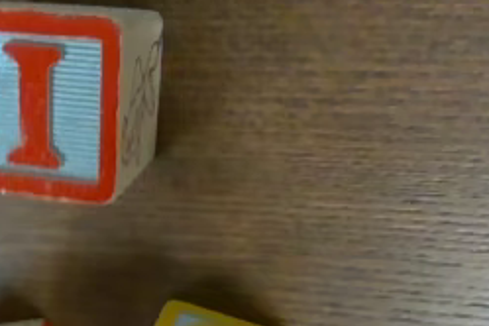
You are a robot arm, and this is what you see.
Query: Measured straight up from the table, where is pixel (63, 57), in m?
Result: 0.03 m
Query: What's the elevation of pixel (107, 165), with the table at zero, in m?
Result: 0.03 m
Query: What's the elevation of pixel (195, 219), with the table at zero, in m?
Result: 0.00 m
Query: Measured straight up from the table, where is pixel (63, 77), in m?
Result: 0.03 m
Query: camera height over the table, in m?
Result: 0.13 m
